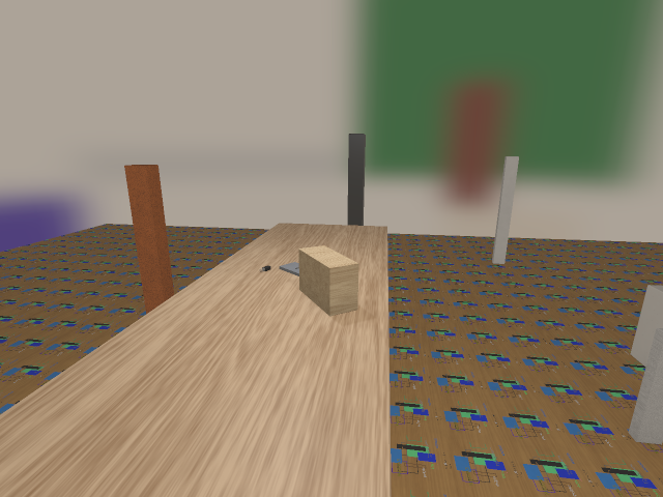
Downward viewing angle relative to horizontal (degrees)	15
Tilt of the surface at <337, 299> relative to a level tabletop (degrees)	90
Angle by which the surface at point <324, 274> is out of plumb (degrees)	0
